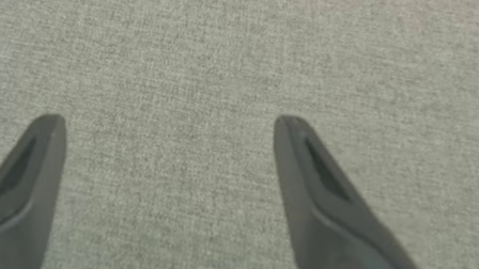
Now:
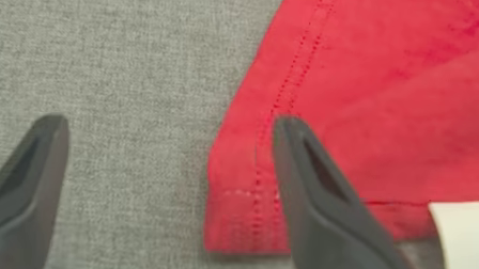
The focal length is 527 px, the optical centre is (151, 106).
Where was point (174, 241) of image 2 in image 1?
[270, 205]
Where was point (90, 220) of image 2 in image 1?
[193, 178]
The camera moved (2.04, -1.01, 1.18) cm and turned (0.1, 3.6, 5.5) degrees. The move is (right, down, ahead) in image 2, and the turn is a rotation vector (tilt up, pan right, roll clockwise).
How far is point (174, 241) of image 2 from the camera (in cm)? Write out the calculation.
Same point in image 1: (270, 205)
Lens distortion: small
Without the rotation = (270, 205) rotated by (-0.1, -3.6, -5.5) degrees = (245, 195)
Shift in x = 245 − 174 = 71 px
Pixels from centre = 245 − 151 = 94 px
Depth = (focal length × move right − pixels from centre × move ahead) ÷ shift = (527 × 2.04 − 94 × 1.18) ÷ 71 = (1075.08 − 110.92) ÷ 71 = 964.16 ÷ 71 = 13.6 cm
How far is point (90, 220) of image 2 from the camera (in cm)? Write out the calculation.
Same point in image 1: (193, 178)
Lens distortion: small
Without the rotation = (193, 178) rotated by (-0.1, -3.6, -5.5) degrees = (167, 176)
Shift in x = 167 − 90 = 77 px
Pixels from centre = 167 − 151 = 16 px
Depth = (focal length × move right − pixels from centre × move ahead) ÷ shift = (527 × 2.04 − 16 × 1.18) ÷ 77 = (1075.08 − 18.88) ÷ 77 = 1056.2 ÷ 77 = 13.7 cm
